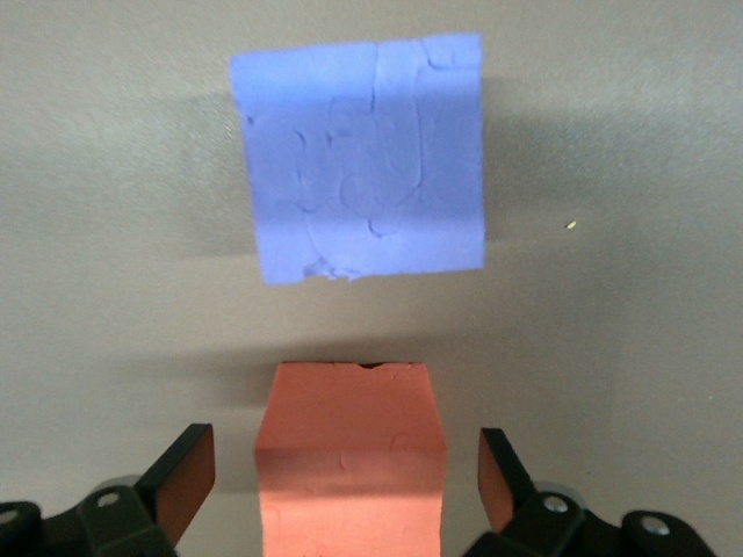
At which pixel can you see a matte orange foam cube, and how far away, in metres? (x=350, y=454), 0.141 m
